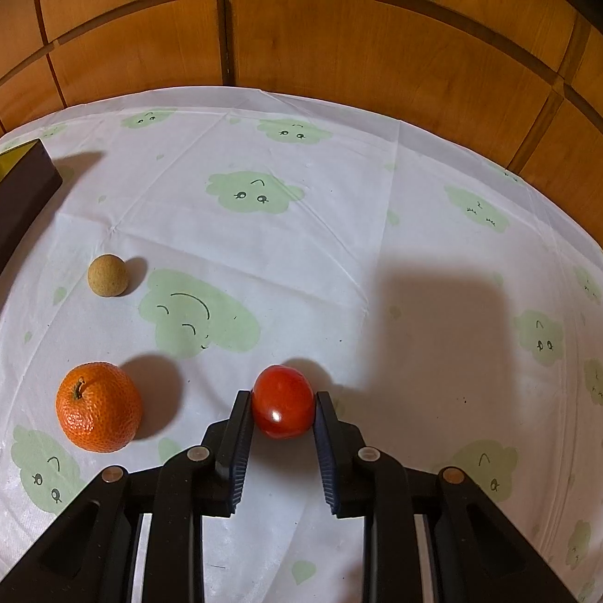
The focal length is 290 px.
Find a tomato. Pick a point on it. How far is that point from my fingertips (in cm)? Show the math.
Where the fingertips would meet: at (285, 402), depth ≈ 12.9 cm
Tomato: at (282, 392), depth ≈ 10.9 cm
Forward = object depth - fingertip depth = 10.9 - 12.9 = -2.0 cm
Right of the fingertips ≈ -0.1 cm
Down from the fingertips ≈ -1.0 cm
Total distance = √(forward² + right² + down²) = √((-2.0)² + (-0.1)² + (-1.0)²) = 2.2 cm
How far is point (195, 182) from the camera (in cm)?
18.2
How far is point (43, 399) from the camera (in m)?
0.114
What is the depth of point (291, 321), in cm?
14.3
